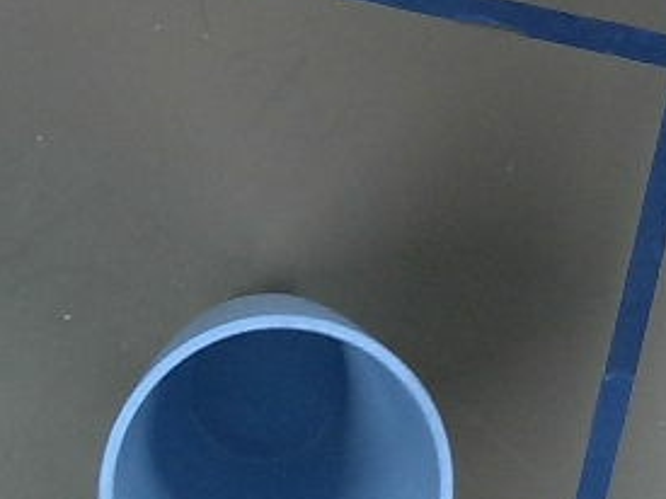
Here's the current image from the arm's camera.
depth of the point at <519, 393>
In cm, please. Somewhere near 36.3 centimeters.
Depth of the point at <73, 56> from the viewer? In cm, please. It's about 34.0 centimeters away.
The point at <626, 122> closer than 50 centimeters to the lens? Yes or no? Yes.
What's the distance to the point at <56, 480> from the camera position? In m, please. 0.352 meters or so.
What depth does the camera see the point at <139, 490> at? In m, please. Its depth is about 0.276 meters.
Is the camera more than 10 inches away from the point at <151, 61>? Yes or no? Yes.
